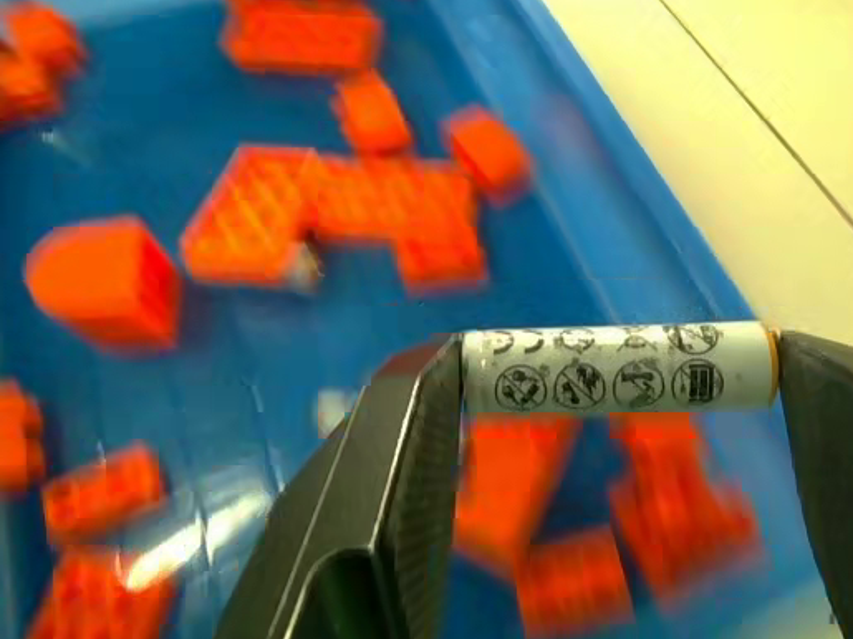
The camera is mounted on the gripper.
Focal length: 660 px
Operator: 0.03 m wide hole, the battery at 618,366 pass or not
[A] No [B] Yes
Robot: [B]
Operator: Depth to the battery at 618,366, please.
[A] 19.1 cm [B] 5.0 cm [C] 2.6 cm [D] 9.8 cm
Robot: [D]
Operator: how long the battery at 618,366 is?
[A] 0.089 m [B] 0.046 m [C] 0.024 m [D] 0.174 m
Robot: [B]
